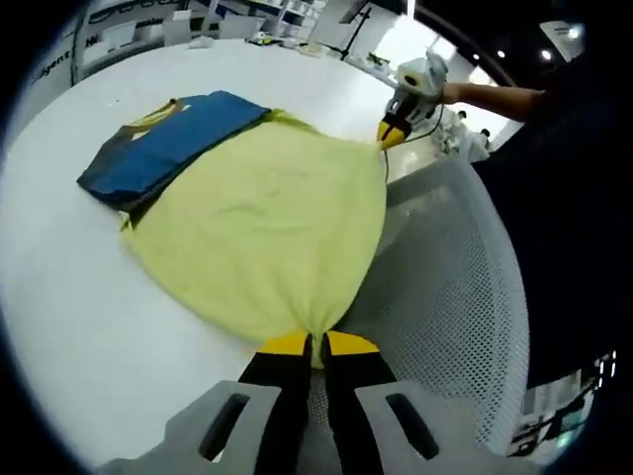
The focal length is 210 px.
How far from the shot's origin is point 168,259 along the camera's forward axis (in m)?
0.157

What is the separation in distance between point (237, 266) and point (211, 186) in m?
0.107

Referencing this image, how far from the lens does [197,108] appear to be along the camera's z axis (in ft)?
0.908

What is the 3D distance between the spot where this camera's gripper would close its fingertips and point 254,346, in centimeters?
7.5

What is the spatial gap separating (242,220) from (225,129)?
178mm

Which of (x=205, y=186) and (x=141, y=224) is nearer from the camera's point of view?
(x=141, y=224)

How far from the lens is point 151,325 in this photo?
123 mm

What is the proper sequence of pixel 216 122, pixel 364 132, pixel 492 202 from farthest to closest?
pixel 364 132, pixel 216 122, pixel 492 202

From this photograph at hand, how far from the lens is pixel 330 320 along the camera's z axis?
0.128 meters

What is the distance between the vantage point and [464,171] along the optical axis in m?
0.237

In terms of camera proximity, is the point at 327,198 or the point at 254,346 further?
the point at 327,198

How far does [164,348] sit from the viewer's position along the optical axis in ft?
0.390

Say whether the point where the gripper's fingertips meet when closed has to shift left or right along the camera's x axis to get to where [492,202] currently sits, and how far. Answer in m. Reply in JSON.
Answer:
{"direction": "right", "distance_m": 0.209}

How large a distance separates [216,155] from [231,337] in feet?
0.737

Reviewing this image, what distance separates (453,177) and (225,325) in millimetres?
331

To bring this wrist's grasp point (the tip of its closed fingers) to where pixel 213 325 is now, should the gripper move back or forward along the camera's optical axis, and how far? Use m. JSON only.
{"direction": "forward", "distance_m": 0.026}

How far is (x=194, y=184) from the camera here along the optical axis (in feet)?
0.682

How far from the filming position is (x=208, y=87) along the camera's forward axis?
0.345 m

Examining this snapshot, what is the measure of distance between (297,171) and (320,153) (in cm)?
7.0

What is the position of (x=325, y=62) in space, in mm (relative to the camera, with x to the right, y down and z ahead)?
(33, -1132, 1020)

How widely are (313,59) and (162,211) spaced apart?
4.298ft

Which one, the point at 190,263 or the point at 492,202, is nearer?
the point at 190,263

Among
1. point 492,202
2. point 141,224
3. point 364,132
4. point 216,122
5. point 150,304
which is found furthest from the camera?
point 364,132

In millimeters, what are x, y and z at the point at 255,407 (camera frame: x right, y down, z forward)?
(-20, 52, 47)

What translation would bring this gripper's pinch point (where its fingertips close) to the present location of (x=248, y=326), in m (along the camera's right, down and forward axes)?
(-0.054, 0.019, 0.023)

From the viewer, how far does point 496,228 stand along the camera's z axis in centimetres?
17.1

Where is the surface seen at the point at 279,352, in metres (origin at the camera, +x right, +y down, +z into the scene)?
(-0.019, 0.052, 0.083)
